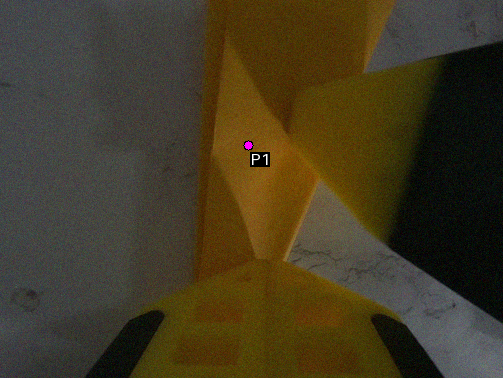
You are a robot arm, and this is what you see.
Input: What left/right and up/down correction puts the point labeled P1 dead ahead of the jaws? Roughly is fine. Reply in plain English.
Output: Before approaching the point labeled P1, the arm must first move 5 millimetres left and 38 millimetres up.
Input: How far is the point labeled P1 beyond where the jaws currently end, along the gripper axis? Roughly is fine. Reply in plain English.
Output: The axial distance from the jaws to the point labeled P1 is 9 millimetres.
